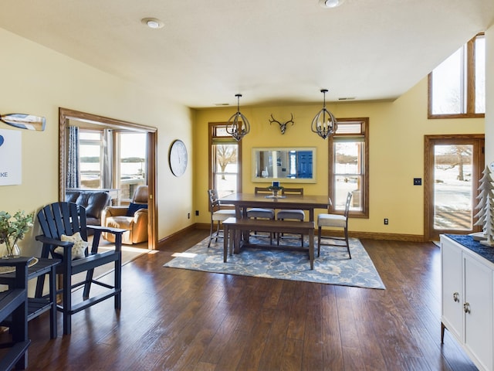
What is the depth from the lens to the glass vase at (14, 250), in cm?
237.3
